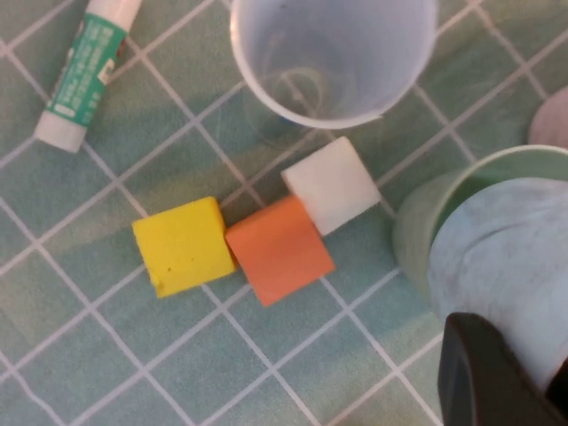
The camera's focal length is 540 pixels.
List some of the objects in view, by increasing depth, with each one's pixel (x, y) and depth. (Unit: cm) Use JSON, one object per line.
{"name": "pale green cup", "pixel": [421, 216], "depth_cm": 20.6}
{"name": "yellow cube", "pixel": [185, 247], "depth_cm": 22.5}
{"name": "orange cube", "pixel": [279, 248], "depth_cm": 22.9}
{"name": "white cube", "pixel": [333, 184], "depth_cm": 23.7}
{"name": "green glue stick", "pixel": [78, 91], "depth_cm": 24.0}

